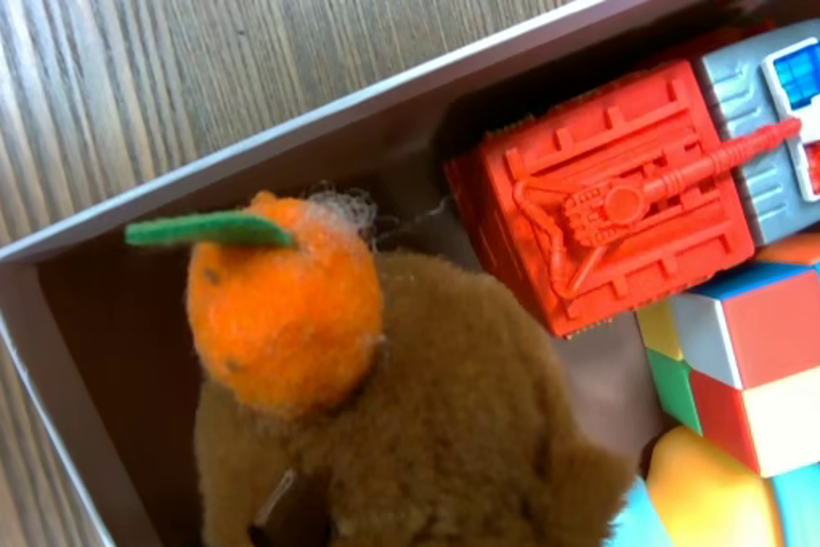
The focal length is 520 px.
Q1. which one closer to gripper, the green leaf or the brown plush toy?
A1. brown plush toy

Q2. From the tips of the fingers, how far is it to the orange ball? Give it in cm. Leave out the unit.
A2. 4.5

